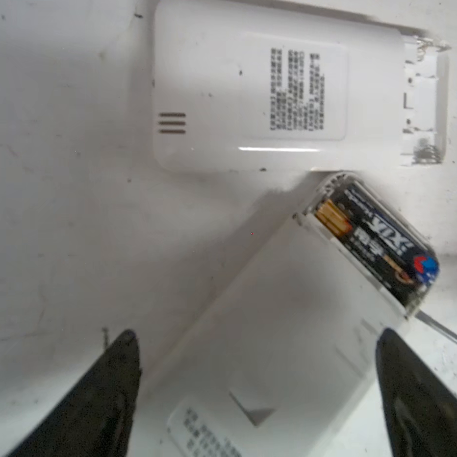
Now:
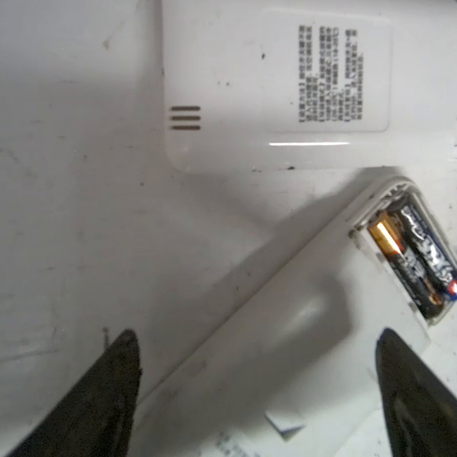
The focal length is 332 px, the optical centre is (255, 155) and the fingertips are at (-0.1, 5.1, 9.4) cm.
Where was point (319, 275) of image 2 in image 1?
[284, 264]
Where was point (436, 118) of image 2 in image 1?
[385, 130]
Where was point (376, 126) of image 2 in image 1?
[335, 136]
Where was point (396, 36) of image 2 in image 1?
[352, 60]
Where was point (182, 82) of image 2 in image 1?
[169, 92]
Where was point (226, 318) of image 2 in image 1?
[204, 307]
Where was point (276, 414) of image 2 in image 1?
[241, 392]
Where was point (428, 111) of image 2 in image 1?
[378, 124]
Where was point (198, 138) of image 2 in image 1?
[183, 141]
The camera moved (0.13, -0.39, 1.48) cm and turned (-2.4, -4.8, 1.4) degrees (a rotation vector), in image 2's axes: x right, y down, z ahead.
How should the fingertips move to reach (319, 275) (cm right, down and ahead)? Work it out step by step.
Match in image 1: (284, 264)
Lens distortion: small
With the camera's turn undone = (284, 264) rotated by (2.4, 4.8, -1.4) degrees = (314, 249)
Shift in y = 249 - 275 = -26 px
Pixels from centre = 249 - 155 = 94 px
Depth = (focal length · move down - pixels from centre · move ahead) / shift = (332 · (-0.39) - 94 · 1.48) / (-26) = (-129.48 - 139.12) / (-26) = -268.6 / (-26) = 10.3 cm
Right of the camera ≈ 2.0 cm
Down from the camera ≈ 3.5 cm
From the fingertips = (right, down, depth) - fingertips = (2.0, 3.5, 10.3) - (-0.1, 5.1, 9.4) = (2.1, -1.6, 0.9) cm
Between the fingers? maybe
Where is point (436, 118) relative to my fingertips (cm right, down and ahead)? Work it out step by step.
Match in image 1: (385, 130)
Lens distortion: small
With the camera's turn undone = (385, 130) rotated by (2.4, 4.8, -1.4) degrees = (418, 111)
Shift in x = 418 - 436 = -18 px
Pixels from centre = 418 - 255 = 163 px
Depth = (focal length · move right - pixels from centre · move ahead) / shift = (332 · 0.13 - 163 · 1.48) / (-18) = (43.16 - 241.24) / (-18) = -198.08 / (-18) = 11.0 cm
Right of the camera = (x - centre x) · depth / focal length = (436 - 255) · 11.0 / 332 = 6.0 cm
Down from the camera = (y - centre y) · depth / focal length = (118 - 155) · 11.0 / 332 = -1.2 cm
From the fingertips = (right, down, depth) - fingertips = (6.0, -1.2, 11.0) - (-0.1, 5.1, 9.4) = (6.1, -6.3, 1.6) cm
Between the fingers? no
